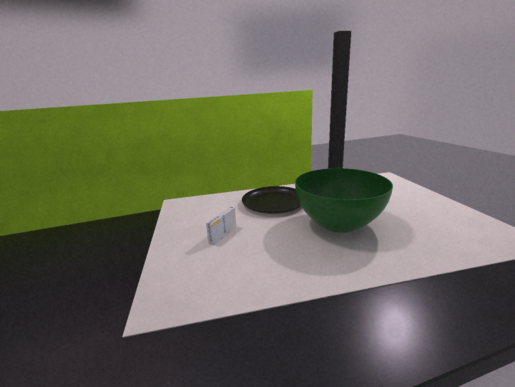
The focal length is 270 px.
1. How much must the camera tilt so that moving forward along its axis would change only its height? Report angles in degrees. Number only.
68
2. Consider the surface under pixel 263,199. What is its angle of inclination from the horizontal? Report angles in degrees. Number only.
0
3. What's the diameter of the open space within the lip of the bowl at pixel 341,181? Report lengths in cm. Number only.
16
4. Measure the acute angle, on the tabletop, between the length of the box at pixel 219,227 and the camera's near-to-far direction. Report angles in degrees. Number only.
30
